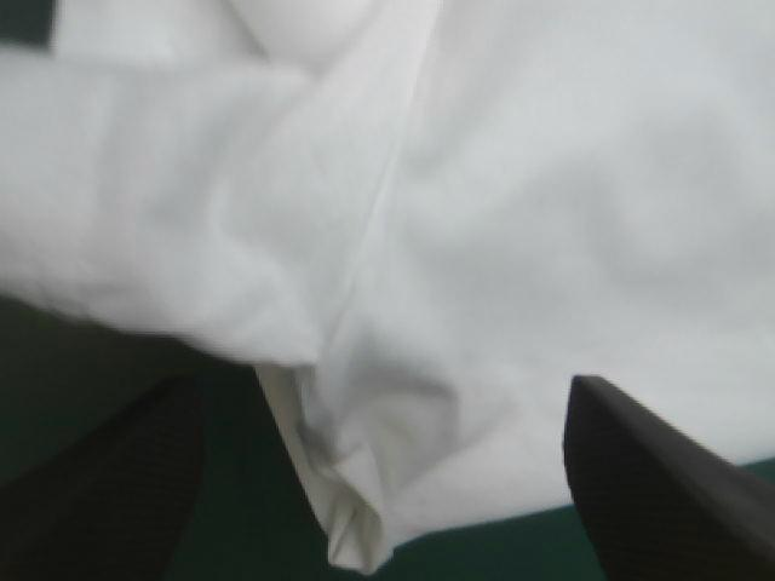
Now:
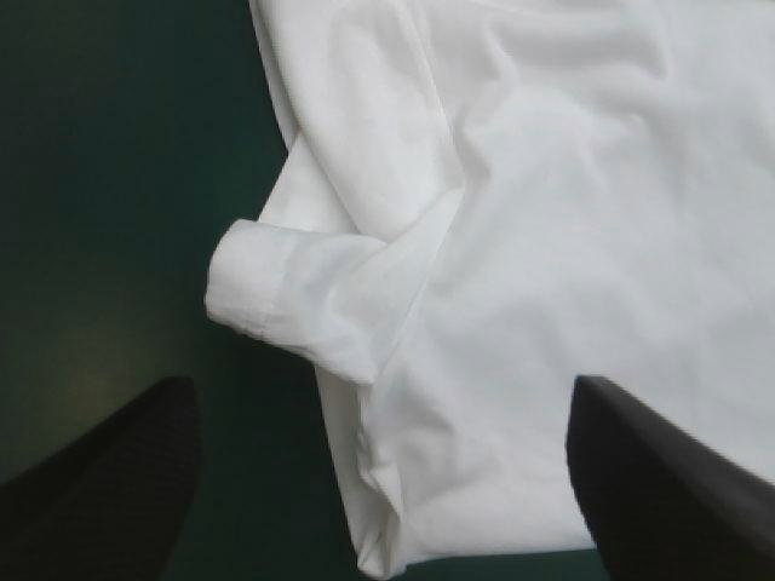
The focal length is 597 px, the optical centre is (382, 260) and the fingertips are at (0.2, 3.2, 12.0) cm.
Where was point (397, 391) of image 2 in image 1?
[361, 359]
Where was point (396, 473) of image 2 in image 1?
[370, 455]
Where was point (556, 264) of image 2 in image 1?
[625, 87]
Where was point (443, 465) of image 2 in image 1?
[438, 436]
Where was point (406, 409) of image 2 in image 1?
[376, 377]
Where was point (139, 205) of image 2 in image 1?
out of view
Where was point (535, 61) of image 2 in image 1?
out of view
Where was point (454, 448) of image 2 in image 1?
[454, 408]
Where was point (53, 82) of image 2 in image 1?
out of view
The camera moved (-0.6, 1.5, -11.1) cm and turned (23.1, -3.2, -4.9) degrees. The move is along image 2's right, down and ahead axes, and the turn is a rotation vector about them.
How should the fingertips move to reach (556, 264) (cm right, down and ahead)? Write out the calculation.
Same point in image 1: (625, 87)
Lens distortion: small
Corrected for the turn = (625, 87) rotated by (-23.1, 3.2, 4.9) degrees = (662, 354)
Parallax in x = 662 - 556 = 106 px
Pixels from centre = 662 - 382 = 280 px
Depth = (focal length * move right - pixels from centre * move ahead) / parallax = (597 * (-0.6) - 280 * (-11.1)) / 106 = (-358.2 - (-3108)) / 106 = 2749.8 / 106 = 25.9 cm
Right of the camera = (x - centre x) * depth / focal length = (556 - 382) * 25.9 / 597 = 7.5 cm
Down from the camera = (y - centre y) * depth / focal length = (264 - 260) * 25.9 / 597 = 0.2 cm
From the fingertips = (right, down, depth) - fingertips = (7.5, 0.2, 25.9) - (0.2, 3.2, 12.0) = (7.3, -3.0, 13.9) cm
Between the fingers? no
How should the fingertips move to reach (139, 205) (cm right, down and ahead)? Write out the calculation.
Same point in image 1: out of view, so can't triangulate
Estimated depth ≈ 25.4 cm
Right of the camera ≈ -10.2 cm
Down from the camera ≈ -2.4 cm
From the fingertips = (right, down, depth) - fingertips = (-10.2, -2.4, 25.4) - (0.2, 3.2, 12.0) = (-10.4, -5.6, 13.4) cm
Between the fingers? no
